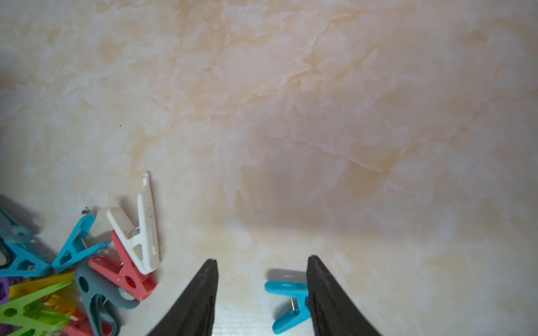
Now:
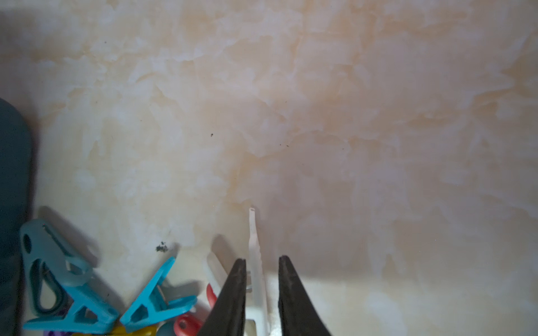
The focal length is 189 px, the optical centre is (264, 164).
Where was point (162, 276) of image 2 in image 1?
[84, 231]
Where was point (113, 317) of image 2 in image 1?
[47, 265]
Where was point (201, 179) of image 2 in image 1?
[112, 157]
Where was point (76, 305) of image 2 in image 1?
[19, 258]
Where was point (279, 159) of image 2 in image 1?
[165, 136]
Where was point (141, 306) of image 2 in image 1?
[66, 251]
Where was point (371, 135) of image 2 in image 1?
[225, 112]
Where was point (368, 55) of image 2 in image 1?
[223, 59]
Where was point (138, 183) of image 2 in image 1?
[68, 167]
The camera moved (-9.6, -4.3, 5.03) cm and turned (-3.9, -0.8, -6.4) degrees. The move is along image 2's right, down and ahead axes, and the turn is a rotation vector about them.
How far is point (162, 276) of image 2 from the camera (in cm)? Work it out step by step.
Same point in image 1: (84, 231)
Lens distortion: small, but non-square pixels can throw off triangulation
Depth ≈ 12.0 cm
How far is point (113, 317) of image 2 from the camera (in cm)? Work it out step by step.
Same point in image 1: (47, 265)
Lens distortion: small, but non-square pixels can throw off triangulation
Depth ≈ 12.0 cm
